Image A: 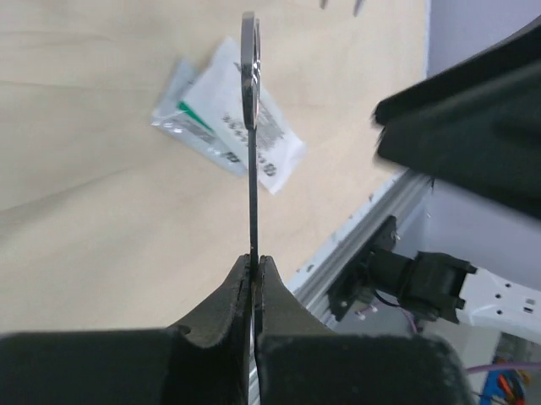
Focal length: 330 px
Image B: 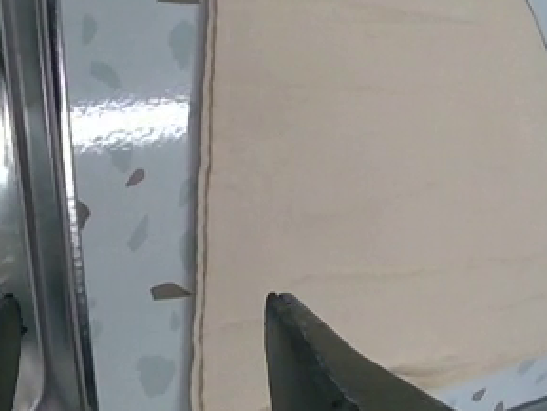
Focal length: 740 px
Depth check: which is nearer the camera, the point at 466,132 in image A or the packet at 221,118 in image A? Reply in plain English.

The point at 466,132 in image A, I think.

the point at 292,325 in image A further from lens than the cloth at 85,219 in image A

no

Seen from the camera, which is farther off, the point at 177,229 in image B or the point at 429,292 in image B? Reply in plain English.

The point at 429,292 in image B.

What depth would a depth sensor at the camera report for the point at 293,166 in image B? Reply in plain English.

Close to 310 millimeters.

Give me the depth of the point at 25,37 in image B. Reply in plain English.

Approximately 236 millimeters.

